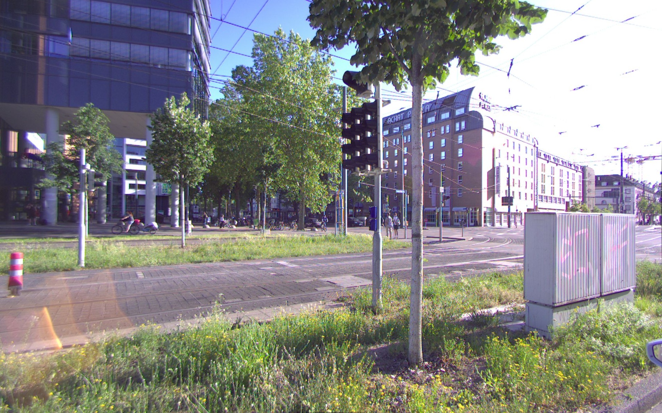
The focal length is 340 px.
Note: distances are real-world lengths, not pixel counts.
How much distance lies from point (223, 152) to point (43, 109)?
1640cm

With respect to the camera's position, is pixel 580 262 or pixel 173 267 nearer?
pixel 580 262

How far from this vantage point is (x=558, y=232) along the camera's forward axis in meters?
4.08

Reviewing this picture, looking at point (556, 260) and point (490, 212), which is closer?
point (556, 260)

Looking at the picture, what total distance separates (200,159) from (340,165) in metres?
11.3

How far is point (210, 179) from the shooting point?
6070 cm

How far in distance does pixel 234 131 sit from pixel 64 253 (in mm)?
20951

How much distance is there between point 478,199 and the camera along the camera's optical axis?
68.8 m

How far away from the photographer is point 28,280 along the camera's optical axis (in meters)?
8.00

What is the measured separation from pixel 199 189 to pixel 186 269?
200 ft

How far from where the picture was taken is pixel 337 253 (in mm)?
13968

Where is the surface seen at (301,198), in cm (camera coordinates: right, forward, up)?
(-366, 3861, 118)

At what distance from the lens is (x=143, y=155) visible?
13632 millimetres

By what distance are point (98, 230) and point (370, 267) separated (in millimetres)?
25367

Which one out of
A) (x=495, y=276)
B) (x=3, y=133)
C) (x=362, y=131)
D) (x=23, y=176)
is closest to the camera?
(x=362, y=131)

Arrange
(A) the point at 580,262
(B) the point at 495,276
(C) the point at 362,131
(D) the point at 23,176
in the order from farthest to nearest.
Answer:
(D) the point at 23,176, (B) the point at 495,276, (C) the point at 362,131, (A) the point at 580,262

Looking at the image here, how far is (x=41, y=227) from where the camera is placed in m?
25.1

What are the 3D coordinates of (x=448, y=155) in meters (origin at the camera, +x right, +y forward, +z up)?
(25.39, 74.75, 11.31)

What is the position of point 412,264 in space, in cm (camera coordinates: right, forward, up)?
(261, 1118, -175)

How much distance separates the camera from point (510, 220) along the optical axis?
79102 mm

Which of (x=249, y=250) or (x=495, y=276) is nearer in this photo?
(x=495, y=276)

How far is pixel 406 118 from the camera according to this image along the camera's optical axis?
3236 millimetres

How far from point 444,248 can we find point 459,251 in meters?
1.23
